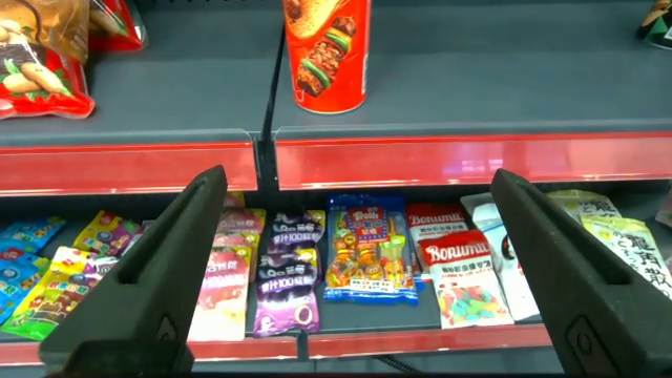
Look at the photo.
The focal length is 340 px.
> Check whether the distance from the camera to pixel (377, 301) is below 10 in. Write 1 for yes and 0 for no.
0
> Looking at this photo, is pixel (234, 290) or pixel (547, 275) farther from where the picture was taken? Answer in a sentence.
Comparing pixel (547, 275) and pixel (234, 290), the more distant object is pixel (234, 290).
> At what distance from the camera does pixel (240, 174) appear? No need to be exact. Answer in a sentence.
Seen from the camera, pixel (240, 174) lies at a depth of 11 in.
